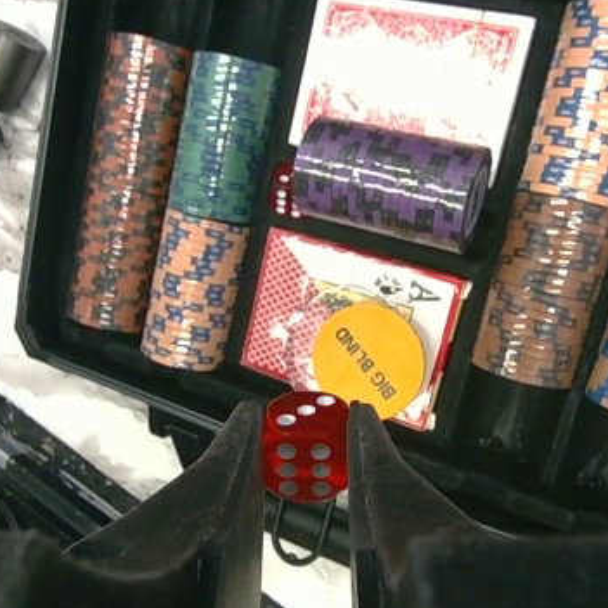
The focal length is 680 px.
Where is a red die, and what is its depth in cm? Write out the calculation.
Pixel: (307, 420)
Edge pixels: (306, 392), (306, 501)
Apparent span = 501 - 392 = 109 px
Physical span: about 2.3 cm
Depth = focal length * physical span / apparent span = 680 * 2.3 / 109 = 14.3 cm
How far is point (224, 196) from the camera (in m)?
0.291
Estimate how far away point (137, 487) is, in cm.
38.1
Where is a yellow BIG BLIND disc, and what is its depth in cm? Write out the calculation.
Pixel: (368, 350)
Edge pixels: (321, 333), (423, 379)
Apparent span = sqrt((423 - 321)^2 + (379 - 333)^2) = 112 px
Physical span: about 4.6 cm
Depth = focal length * physical span / apparent span = 680 * 4.6 / 112 = 27.9 cm
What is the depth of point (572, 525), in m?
0.259
